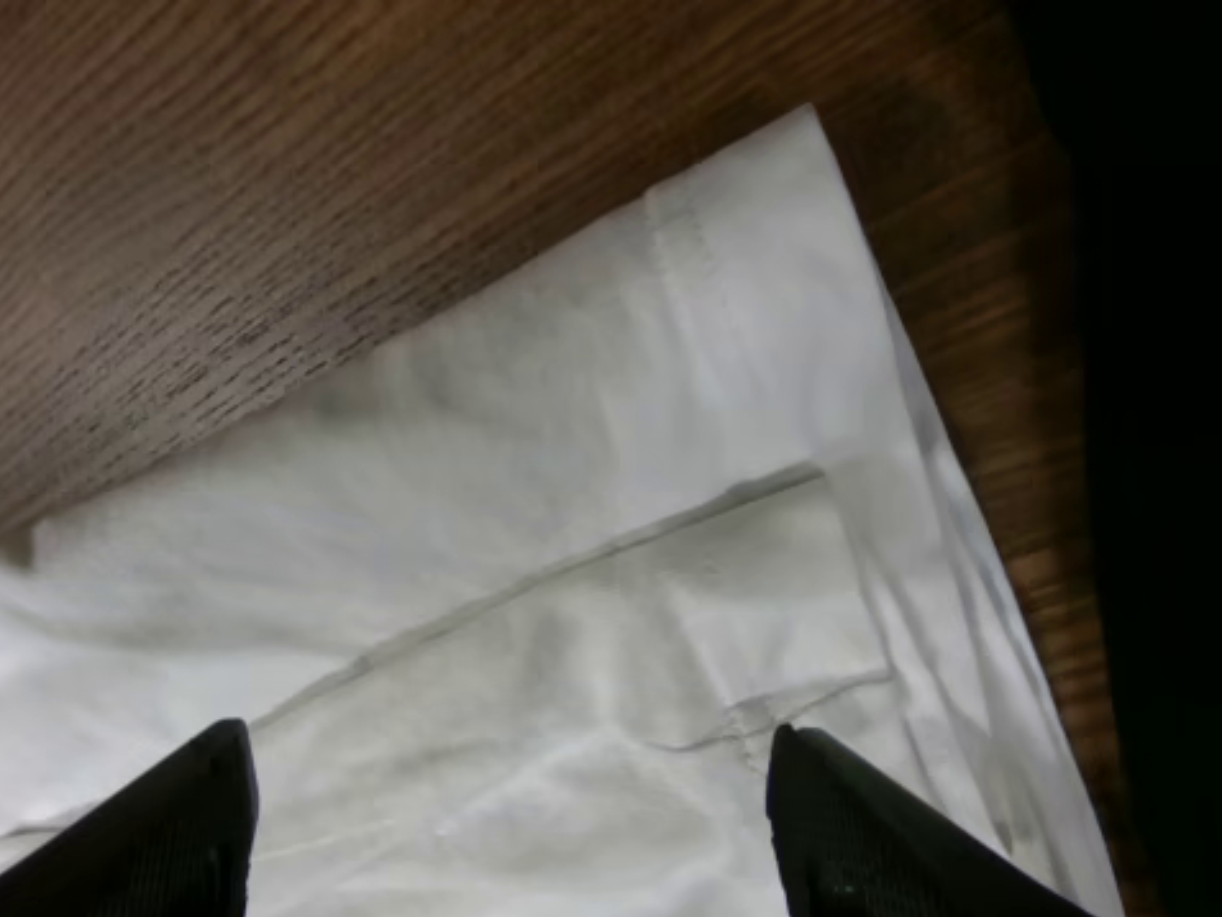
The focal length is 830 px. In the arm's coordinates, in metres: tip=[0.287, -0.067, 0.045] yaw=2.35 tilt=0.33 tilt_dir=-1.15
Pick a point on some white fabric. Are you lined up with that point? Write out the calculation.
White fabric: pixel (593, 541)
Going straight down, the gripper lands at: (618, 583)
Offset right in the image ≈ -0.004 m
Offset up in the image ≈ 0.007 m
Image right, in the arm's axes = (cos(yaw), sin(yaw)) = (cos(2.35), sin(2.35)) = (-0.703, 0.711)
Image up, in the arm's axes = (-sin(yaw), cos(yaw)) = (-0.711, -0.703)
Move = offset right · image right + offset up · image up = -0.004 · (-0.703, 0.711) + 0.007 · (-0.711, -0.703) = (-0.002, -0.008) m
Target = tip + move = (0.287, -0.067) + (-0.002, -0.008) = (0.285, -0.075) m
Length of the move = √((-0.002)² + (-0.008)²) = 0.008 m
Lined up (within 0.02 m)? 0.008 < 0.02, so yes
